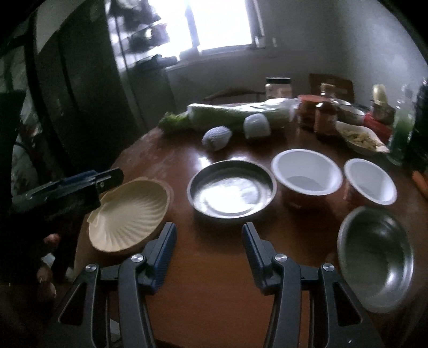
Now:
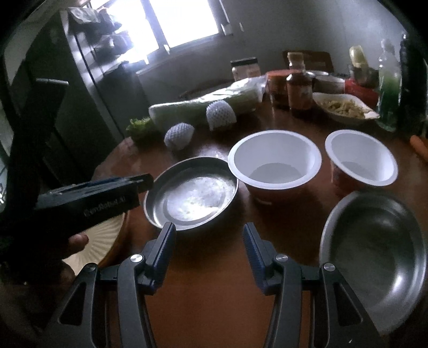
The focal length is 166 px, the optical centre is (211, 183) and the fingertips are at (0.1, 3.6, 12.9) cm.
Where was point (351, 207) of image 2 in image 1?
[358, 218]
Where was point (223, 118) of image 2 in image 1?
[260, 130]
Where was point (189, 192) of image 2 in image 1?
[228, 189]
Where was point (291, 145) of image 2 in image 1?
[318, 164]
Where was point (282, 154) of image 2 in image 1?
[310, 170]
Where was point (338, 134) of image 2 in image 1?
[355, 161]
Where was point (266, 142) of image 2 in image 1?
[300, 158]
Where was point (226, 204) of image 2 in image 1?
[263, 203]
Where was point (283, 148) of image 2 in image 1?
[311, 165]
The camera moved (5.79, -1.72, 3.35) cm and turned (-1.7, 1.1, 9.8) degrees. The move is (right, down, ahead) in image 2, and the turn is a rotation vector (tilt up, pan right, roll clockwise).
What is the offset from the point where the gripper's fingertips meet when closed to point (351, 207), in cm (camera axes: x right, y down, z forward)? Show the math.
Same point in image 1: (358, 218)
Lens distortion: too large to triangulate
Estimated depth ~ 11.1 cm
Right of the camera ~ 13.0 cm
Down from the camera ~ 2.2 cm
From the fingertips = (right, down, depth) - fingertips = (13.0, 2.2, 11.1) - (0.1, 3.6, 12.9) = (12.9, -1.4, -1.8) cm
Between the fingers? no
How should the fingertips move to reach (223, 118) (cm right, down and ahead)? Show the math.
Same point in image 1: (260, 130)
Lens distortion: too large to triangulate
Estimated depth ~ 31.5 cm
Right of the camera ~ 2.5 cm
Down from the camera ~ -13.1 cm
From the fingertips = (right, down, depth) - fingertips = (2.5, -13.1, 31.5) - (0.1, 3.6, 12.9) = (2.4, -16.7, 18.6) cm
Between the fingers? no
